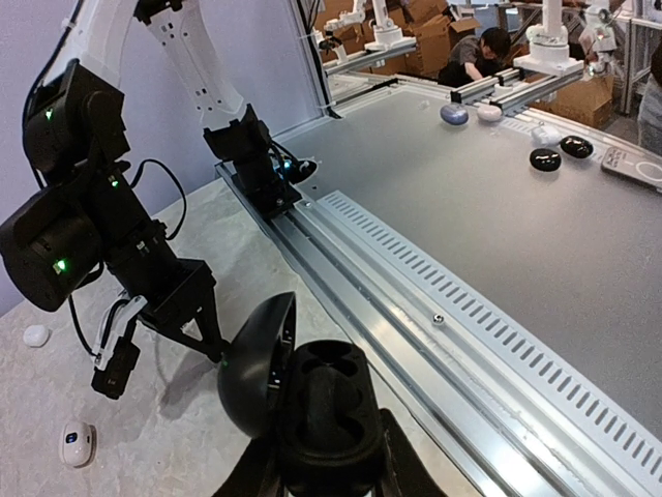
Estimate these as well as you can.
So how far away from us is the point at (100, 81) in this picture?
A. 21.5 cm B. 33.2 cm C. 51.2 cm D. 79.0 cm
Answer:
A. 21.5 cm
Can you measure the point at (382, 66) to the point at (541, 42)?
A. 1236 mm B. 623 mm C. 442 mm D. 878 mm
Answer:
B. 623 mm
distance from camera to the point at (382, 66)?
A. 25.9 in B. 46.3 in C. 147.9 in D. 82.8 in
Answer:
B. 46.3 in
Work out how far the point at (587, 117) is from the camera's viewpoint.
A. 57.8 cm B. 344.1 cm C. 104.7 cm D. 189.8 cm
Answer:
D. 189.8 cm
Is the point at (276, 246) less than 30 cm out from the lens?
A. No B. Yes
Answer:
A. No
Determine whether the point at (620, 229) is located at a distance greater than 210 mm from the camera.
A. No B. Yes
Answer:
B. Yes
